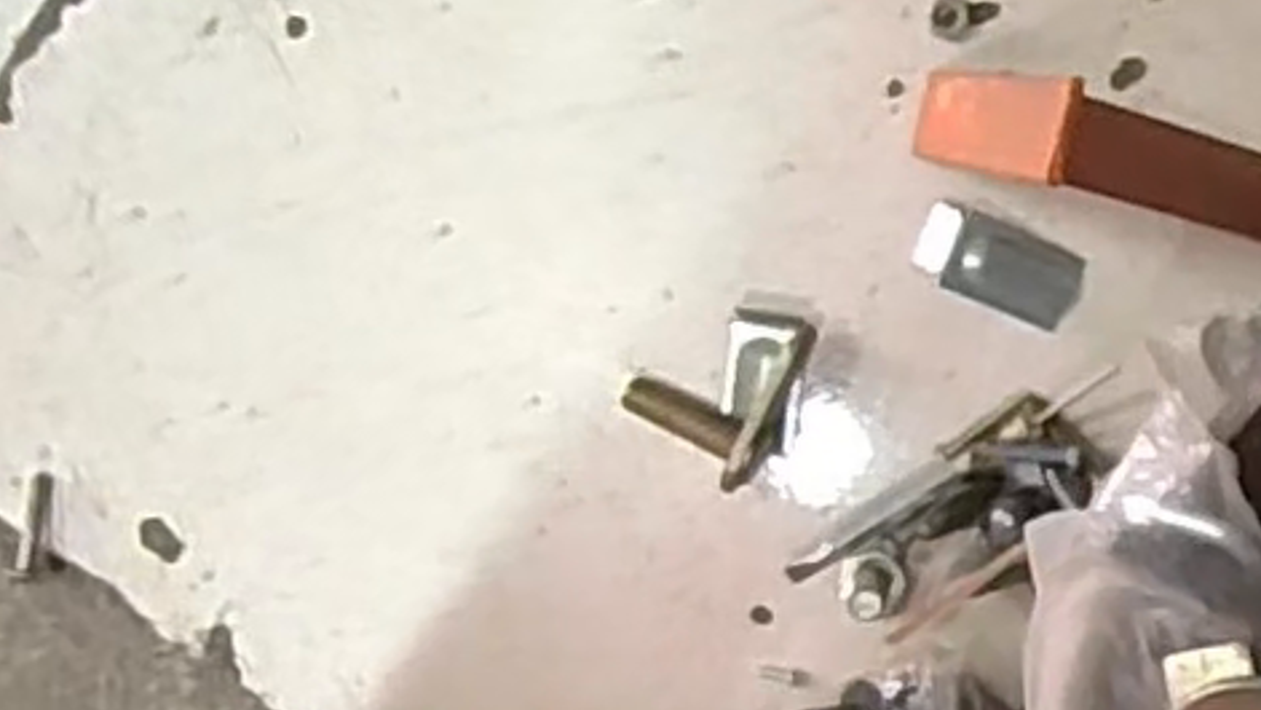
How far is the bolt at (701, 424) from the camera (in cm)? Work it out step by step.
Opposite edges: (787, 309), (682, 444)
Physical size ≈ 4.2 cm
Apparent size = √((787 − 682)² + (444 − 309)²) = 171 px
Focal length ≈ 1710 px
Distance from the camera = focal length × physical size ÷ apparent size = 1710 × 4.2 ÷ 171 = 42.0 cm
